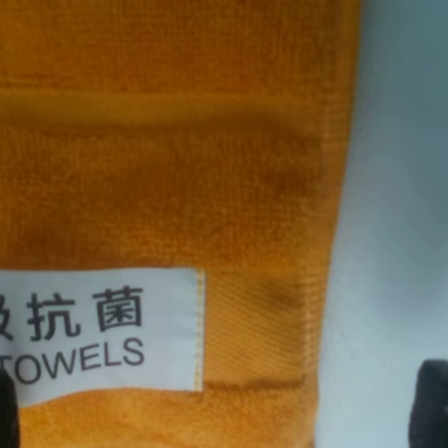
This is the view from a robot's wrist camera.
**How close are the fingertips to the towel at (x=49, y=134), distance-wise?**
62 mm

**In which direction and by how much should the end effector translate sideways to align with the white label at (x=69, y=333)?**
29 mm left

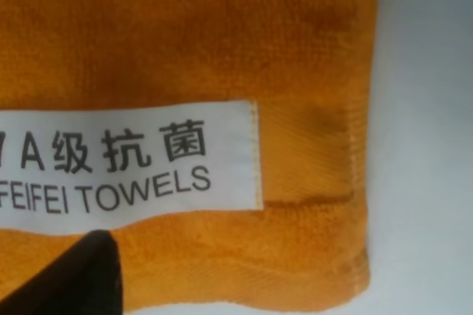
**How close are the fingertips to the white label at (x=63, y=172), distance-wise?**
59 mm

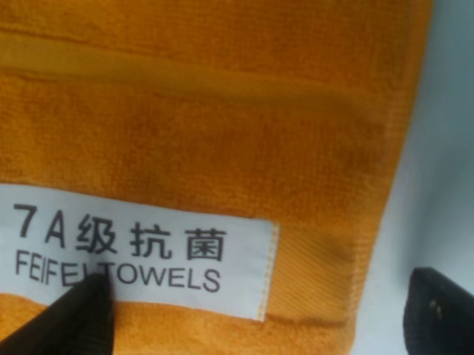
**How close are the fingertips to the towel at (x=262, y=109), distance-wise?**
49 mm

